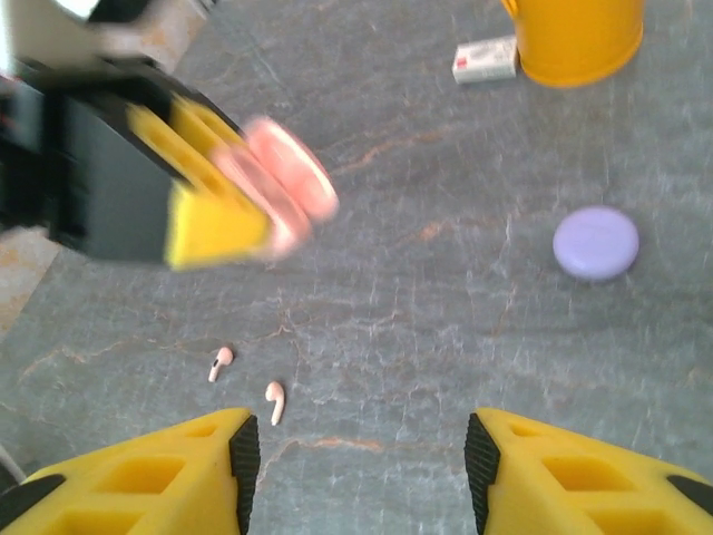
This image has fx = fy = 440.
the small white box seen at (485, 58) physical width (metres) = 0.039
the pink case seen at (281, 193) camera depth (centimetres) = 18.4
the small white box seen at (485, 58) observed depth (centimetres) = 38.5
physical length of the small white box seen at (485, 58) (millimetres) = 56
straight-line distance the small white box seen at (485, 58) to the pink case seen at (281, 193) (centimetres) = 29.1
